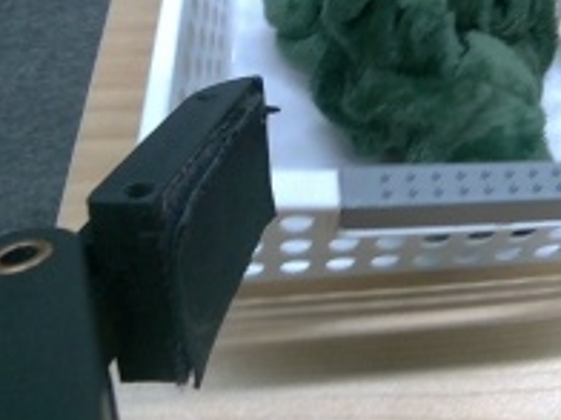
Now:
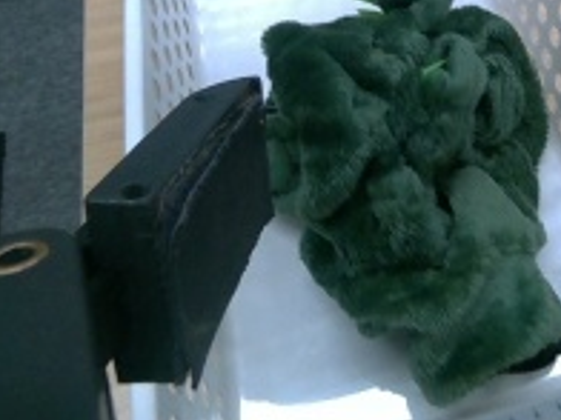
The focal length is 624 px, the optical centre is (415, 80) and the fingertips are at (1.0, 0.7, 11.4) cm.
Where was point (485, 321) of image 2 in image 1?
[483, 140]
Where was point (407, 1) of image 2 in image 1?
out of view
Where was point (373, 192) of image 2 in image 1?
out of view
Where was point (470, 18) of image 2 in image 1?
out of view
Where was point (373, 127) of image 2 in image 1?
out of view
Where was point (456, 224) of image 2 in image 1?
[469, 52]
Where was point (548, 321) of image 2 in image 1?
[543, 152]
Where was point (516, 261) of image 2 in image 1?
[519, 103]
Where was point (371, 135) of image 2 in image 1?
out of view
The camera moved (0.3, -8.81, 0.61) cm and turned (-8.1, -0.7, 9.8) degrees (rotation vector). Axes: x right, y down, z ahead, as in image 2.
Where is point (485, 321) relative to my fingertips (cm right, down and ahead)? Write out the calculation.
In image 1: (483, 140)
Lens distortion: small
With the camera's turn undone = (483, 140) rotated by (8.1, 0.7, -9.8) degrees = (492, 39)
Parallax in y = 39 - 321 = -282 px
Pixels from centre = 39 - 80 = -41 px
Depth = (focal length * move down - pixels from centre * move ahead) / parallax = (624 * (-8.81) - (-41) * 0.61) / (-282) = (-5497.44 - (-25.01)) / (-282) = -5472.43 / (-282) = 19.4 cm
Right of the camera = (x - centre x) * depth / focal length = (485 - 415) * 19.4 / 624 = 2.2 cm
Down from the camera = (y - centre y) * depth / focal length = (321 - 80) * 19.4 / 624 = 7.5 cm
From the fingertips = (right, down, depth) - fingertips = (2.2, 7.5, 19.4) - (1.0, 0.7, 11.4) = (1.2, 6.8, 8.0) cm
Between the fingers? no
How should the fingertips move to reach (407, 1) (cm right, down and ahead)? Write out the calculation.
In image 1: out of view, so can't triangulate
Estimated depth: about 22.8 cm
Right of the camera = (x - centre x) * depth / focal length = (407 - 415) * 22.8 / 624 = -0.3 cm
Down from the camera = (y - centre y) * depth / focal length = (1 - 80) * 22.8 / 624 = -2.9 cm
From the fingertips = (right, down, depth) - fingertips = (-0.3, -2.9, 22.8) - (1.0, 0.7, 11.4) = (-1.3, -3.6, 11.4) cm
Between the fingers? no
